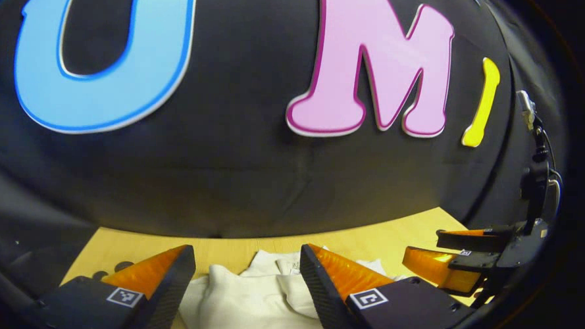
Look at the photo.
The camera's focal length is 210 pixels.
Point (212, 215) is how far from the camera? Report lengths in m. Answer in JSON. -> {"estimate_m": 0.357}
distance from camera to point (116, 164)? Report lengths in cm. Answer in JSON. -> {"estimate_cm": 23.0}
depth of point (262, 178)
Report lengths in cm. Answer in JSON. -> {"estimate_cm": 31.6}
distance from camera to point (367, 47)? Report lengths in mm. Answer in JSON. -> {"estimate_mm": 226}
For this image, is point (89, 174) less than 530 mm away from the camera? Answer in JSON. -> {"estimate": true}
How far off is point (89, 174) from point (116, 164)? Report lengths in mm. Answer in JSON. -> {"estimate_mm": 72}
